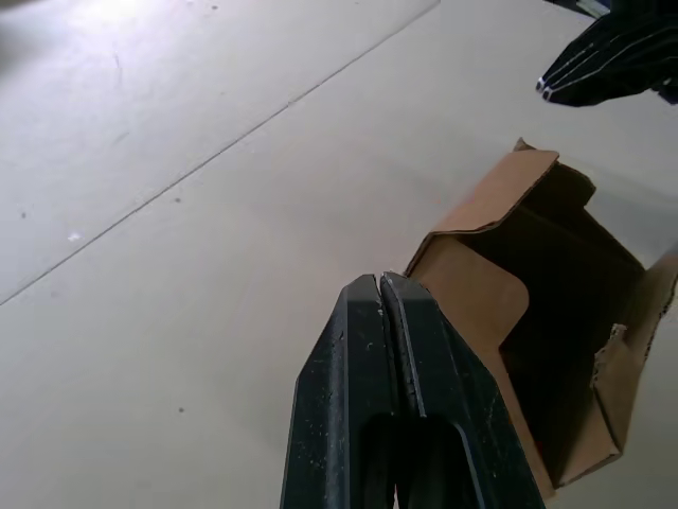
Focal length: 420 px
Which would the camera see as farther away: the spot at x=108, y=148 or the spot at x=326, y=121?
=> The spot at x=326, y=121.
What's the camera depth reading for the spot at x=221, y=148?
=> 27.5 cm.
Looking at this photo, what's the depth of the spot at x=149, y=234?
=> 22.9 cm.
